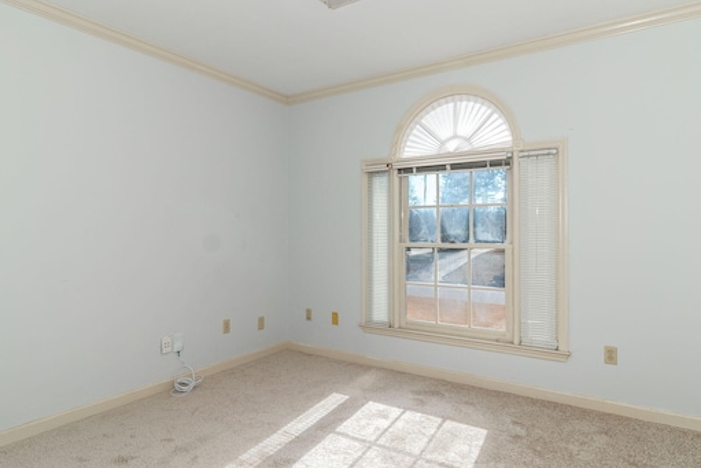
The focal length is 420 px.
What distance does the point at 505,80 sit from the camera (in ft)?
10.3

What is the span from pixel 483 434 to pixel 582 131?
2.10m

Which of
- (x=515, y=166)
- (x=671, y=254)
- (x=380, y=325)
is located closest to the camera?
(x=671, y=254)

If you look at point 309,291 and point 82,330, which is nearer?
point 82,330

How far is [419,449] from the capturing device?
7.51 feet

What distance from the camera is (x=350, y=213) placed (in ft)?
13.0

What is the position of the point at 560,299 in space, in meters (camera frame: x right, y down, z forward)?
(1.48, 0.47, 2.86)

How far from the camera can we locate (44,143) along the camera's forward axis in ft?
8.76

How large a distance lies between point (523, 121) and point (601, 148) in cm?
58

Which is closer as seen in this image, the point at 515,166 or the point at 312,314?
the point at 515,166

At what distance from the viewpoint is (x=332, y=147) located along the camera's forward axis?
4.08 metres

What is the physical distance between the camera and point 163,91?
332 cm

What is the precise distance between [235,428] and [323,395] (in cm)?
70

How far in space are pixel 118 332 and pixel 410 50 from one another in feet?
9.61

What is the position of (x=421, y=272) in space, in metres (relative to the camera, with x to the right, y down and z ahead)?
(0.62, 0.34, 3.59)

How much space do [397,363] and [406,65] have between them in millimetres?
2516

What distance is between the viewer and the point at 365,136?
387 centimetres

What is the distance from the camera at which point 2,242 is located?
249 cm

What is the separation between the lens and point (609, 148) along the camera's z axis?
2718 millimetres

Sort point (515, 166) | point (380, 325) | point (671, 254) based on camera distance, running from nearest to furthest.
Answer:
point (671, 254), point (515, 166), point (380, 325)

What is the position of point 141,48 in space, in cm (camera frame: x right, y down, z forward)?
(-148, -132, 315)

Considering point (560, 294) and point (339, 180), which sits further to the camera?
point (339, 180)

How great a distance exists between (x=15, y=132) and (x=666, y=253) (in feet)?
13.0
